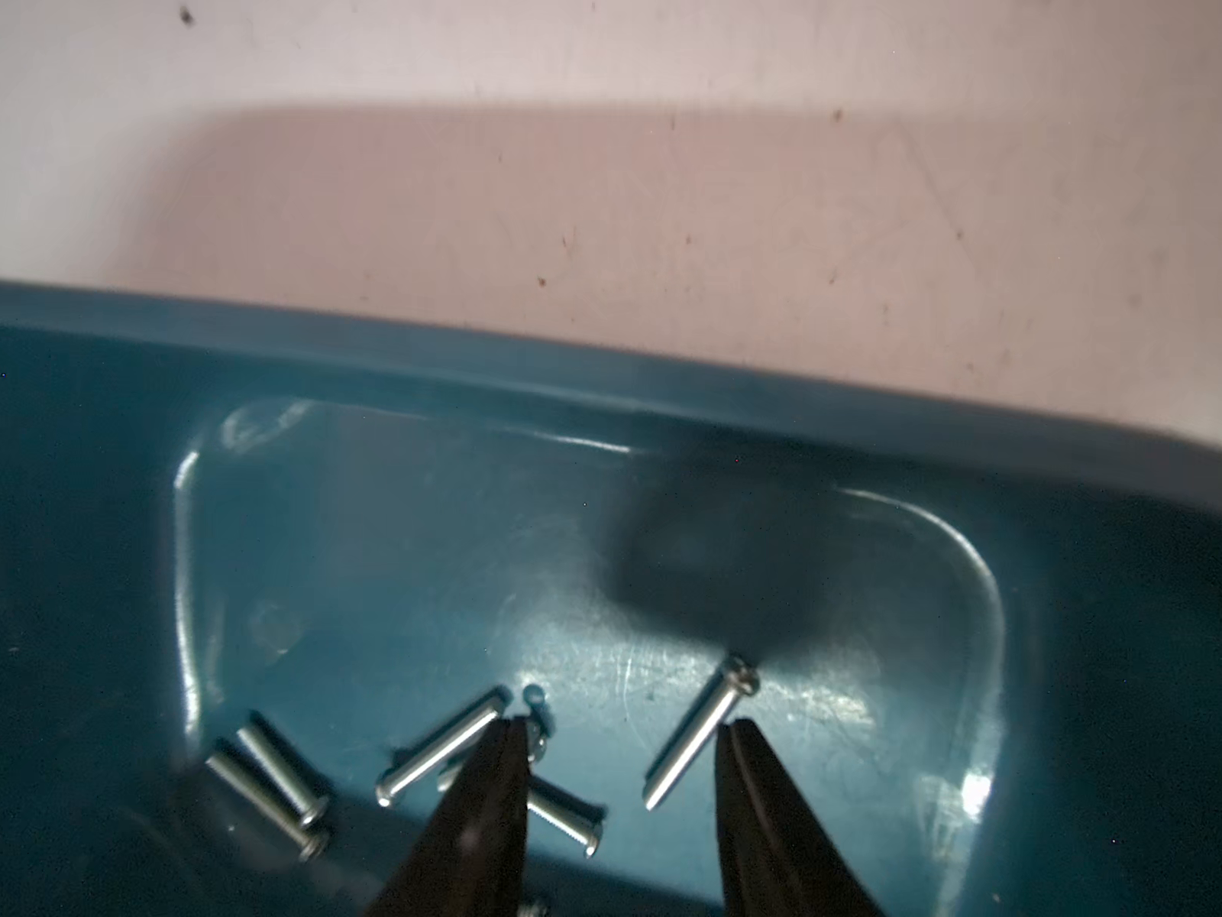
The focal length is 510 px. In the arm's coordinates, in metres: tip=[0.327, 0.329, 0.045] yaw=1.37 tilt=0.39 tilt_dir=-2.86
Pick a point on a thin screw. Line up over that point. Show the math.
Thin screw: at (735, 682)
Going straight down, the gripper lands at: (661, 662)
Gap right in the picture ≈ 0.018 m
Gap up in the picture ≈ -0.002 m
Picture right, in the arm's axes = (cos(yaw), sin(yaw)) = (cos(1.37), sin(1.37)) = (0.199, 0.980)
Picture up, in the arm's axes = (-sin(yaw), cos(yaw)) = (-0.980, 0.199)
Move = gap right * picture right + gap up * picture up = 0.018 * (0.199, 0.980) + (-0.002) * (-0.980, 0.199) = (0.006, 0.017) m
Goal = tip + move = (0.327, 0.329) + (0.006, 0.017) = (0.333, 0.346) m
Distance to move = sqrt(0.006^2 + 0.017^2) = 0.018 m
Lined up to begin with (within 0.02 m)? 0.018 < 0.02, so yes
